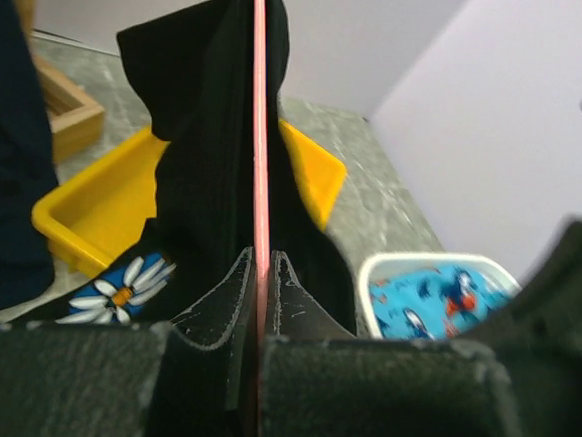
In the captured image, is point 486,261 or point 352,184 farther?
point 352,184

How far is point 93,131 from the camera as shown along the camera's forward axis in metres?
0.462

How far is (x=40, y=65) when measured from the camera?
1.443 feet

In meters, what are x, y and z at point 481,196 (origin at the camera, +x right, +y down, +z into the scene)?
(0.353, -0.040, 0.730)

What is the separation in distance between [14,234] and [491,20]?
814 mm

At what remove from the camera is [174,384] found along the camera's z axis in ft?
0.134

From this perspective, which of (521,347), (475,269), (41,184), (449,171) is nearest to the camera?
(521,347)

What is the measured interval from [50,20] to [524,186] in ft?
2.606

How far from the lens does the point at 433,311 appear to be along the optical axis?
1.763 ft

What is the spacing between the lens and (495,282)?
0.636 m

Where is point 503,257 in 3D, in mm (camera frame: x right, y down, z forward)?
(375, 68, 696)

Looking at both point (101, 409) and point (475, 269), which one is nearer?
point (101, 409)

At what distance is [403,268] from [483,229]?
28.7 centimetres

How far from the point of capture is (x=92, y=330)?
3.4cm

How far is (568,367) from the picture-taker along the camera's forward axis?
116 mm

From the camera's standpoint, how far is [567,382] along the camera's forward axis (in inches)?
4.62

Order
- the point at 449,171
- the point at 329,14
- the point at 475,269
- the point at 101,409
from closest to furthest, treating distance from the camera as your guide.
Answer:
the point at 101,409, the point at 475,269, the point at 329,14, the point at 449,171

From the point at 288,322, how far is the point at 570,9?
0.784 m

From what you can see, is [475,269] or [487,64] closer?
[475,269]

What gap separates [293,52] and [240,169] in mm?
619

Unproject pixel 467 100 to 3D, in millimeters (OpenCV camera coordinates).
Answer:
(340, -228, 754)

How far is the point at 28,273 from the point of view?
336 millimetres

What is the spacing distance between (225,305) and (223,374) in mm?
40
